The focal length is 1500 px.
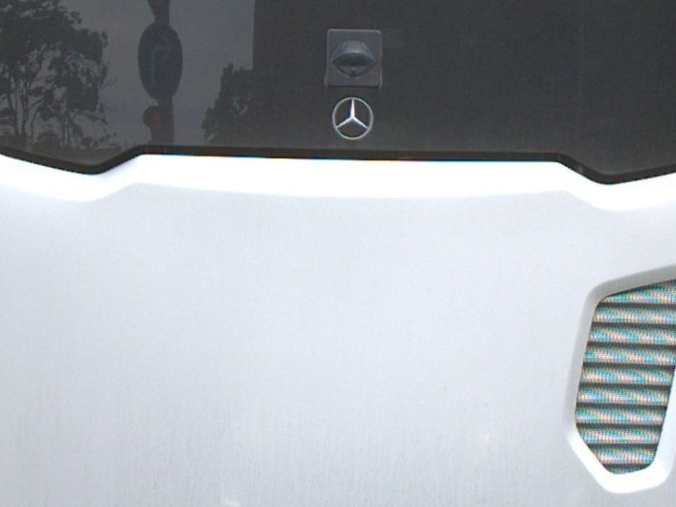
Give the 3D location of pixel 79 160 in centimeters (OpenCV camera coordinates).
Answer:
(-66, -22, 388)

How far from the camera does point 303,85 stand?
12.5 ft

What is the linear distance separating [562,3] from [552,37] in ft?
0.37

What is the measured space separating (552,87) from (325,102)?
0.58 meters

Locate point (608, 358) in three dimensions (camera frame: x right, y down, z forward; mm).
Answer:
(692, 255, 3787)

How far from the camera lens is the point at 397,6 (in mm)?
3794

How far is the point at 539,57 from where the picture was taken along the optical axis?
3.80 m

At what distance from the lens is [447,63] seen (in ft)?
12.5

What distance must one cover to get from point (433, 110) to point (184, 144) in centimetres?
64

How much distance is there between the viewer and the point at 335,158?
3946 mm

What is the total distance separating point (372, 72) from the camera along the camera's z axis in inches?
150

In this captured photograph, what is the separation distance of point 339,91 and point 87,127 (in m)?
0.64

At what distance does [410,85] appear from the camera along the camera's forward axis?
3.83 meters

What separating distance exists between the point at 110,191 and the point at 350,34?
71cm

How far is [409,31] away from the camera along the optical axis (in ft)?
12.5

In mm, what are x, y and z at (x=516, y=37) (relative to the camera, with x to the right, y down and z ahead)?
(454, -523, 3790)

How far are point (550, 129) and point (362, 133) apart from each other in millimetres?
477

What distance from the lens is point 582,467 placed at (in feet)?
12.5
